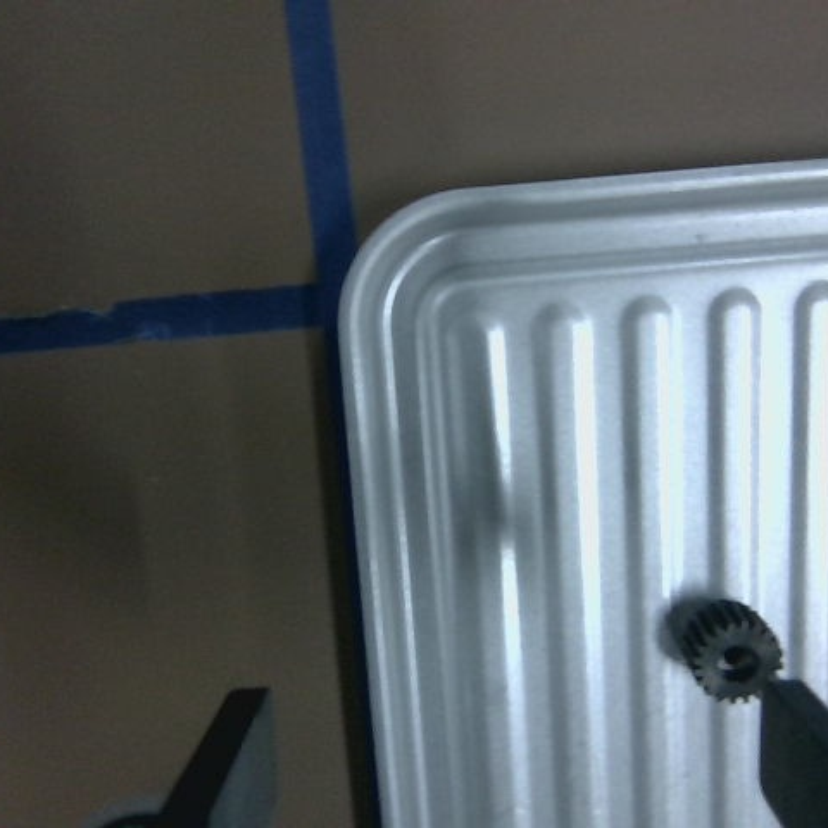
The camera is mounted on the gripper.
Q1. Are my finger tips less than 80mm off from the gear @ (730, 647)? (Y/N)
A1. Y

